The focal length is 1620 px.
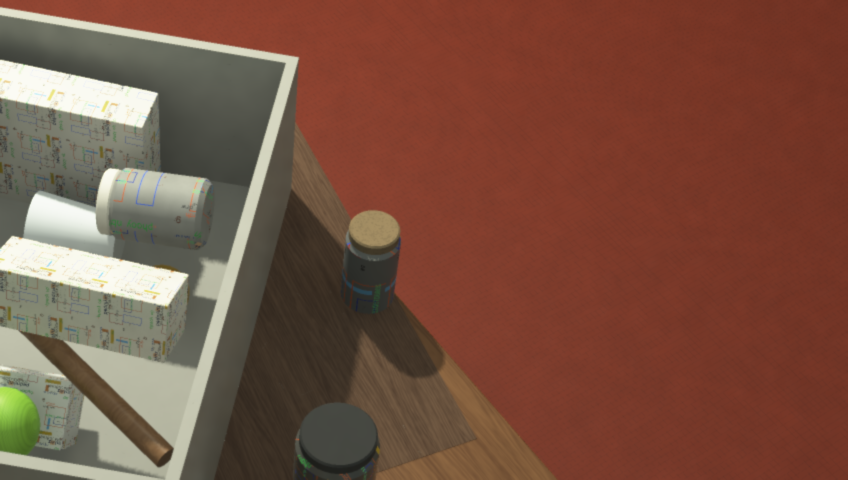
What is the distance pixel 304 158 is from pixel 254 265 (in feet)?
1.053

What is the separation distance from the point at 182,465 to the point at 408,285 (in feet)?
4.302

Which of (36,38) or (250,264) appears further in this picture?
(36,38)

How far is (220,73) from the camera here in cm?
188.0

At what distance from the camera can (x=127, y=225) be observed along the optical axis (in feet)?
5.880

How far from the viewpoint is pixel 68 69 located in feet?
6.262

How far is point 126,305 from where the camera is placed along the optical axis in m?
1.606

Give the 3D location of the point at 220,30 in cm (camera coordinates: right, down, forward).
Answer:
(-39.7, -40.8, 315.5)

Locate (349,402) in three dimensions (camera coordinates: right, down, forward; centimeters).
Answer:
(-8.4, 18.2, 181.7)

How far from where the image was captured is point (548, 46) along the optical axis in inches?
126.80

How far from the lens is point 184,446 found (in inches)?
58.88

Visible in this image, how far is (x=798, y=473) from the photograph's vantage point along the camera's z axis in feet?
8.509

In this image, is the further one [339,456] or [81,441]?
[81,441]

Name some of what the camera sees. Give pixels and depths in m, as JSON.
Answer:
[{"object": "box", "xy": [91, 299], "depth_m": 1.611}]

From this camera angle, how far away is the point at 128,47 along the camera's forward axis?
1.870 meters

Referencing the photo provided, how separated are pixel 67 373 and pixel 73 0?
1655 mm

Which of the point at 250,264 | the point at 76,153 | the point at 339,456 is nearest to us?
the point at 339,456

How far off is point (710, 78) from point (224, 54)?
1570mm
